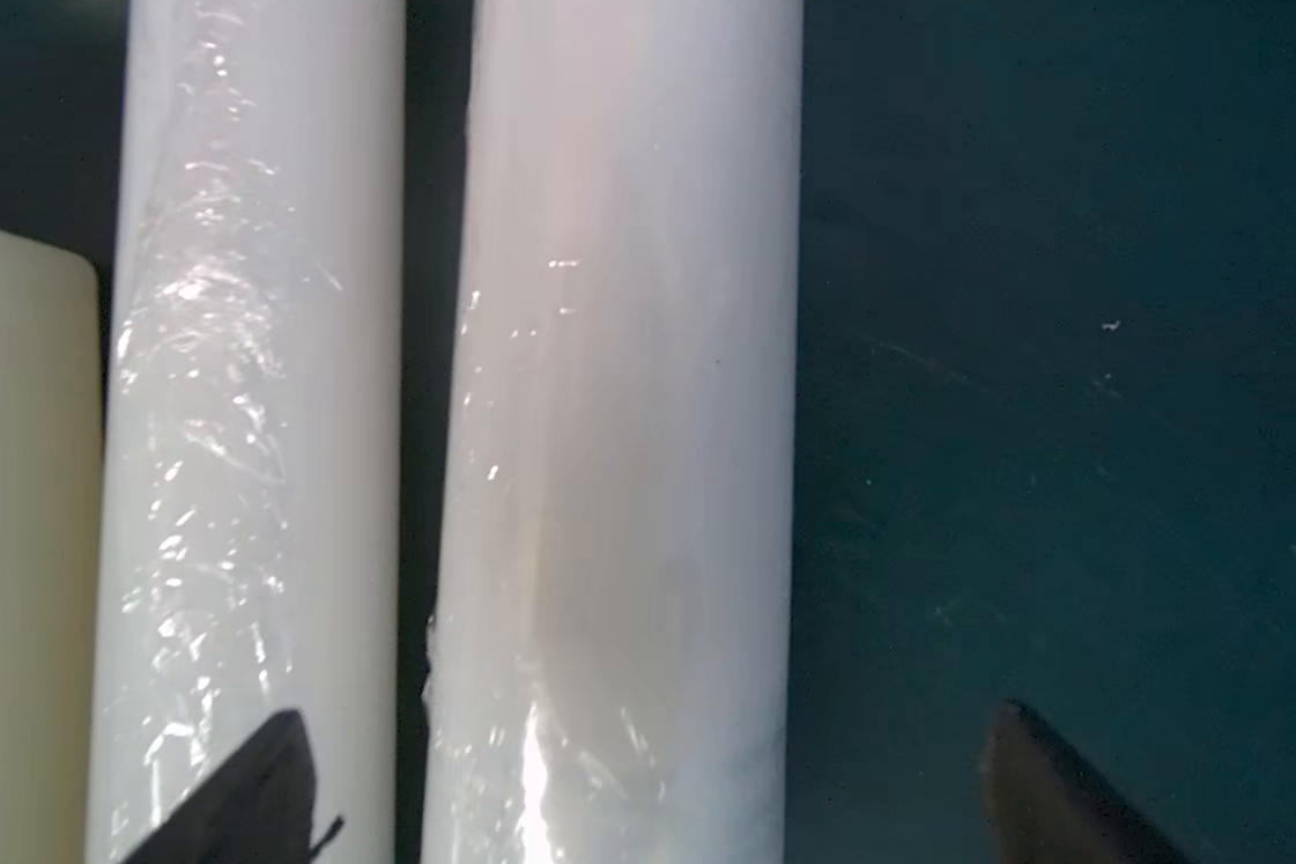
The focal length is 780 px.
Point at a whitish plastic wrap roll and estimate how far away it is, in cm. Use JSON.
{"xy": [601, 829], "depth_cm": 12.5}
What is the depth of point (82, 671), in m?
0.171
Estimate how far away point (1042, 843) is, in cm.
8.3
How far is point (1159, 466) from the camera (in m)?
0.190
